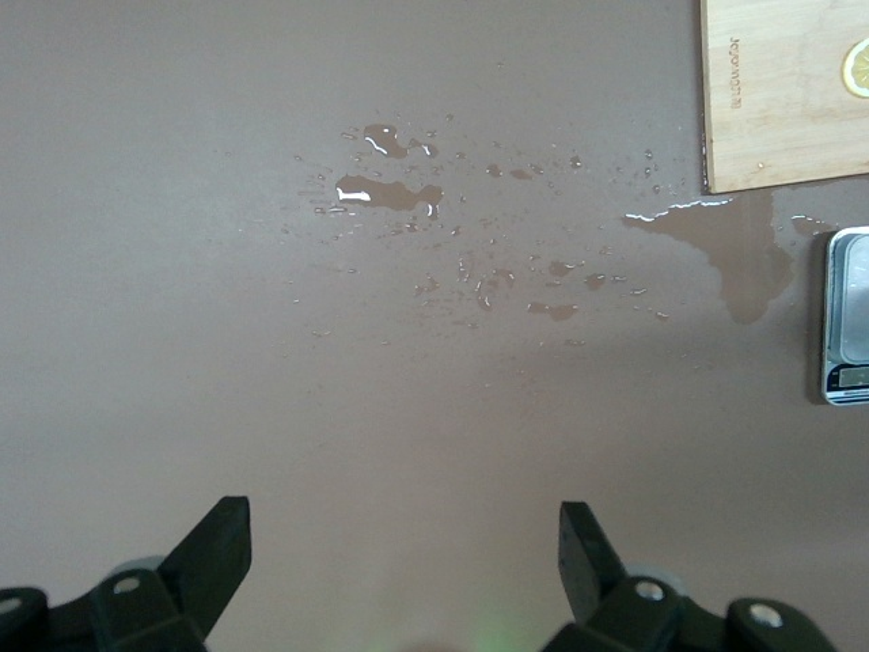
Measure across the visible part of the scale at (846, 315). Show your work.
Physical span ≈ 20.0 cm
Edge pixels: (845, 230), (845, 404)
Span in the image = 404 - 230 = 174 px
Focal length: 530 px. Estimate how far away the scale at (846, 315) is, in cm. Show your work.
Depth = focal length × physical span / span in the image = 530 × 20.0 / 174 = 60.9 cm
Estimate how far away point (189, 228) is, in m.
0.589
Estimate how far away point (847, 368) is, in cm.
59.3
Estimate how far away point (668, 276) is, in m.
0.599
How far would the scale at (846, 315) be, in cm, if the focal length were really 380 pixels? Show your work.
Depth = focal length × physical span / span in the image = 380 × 20.0 / 174 = 43.7 cm
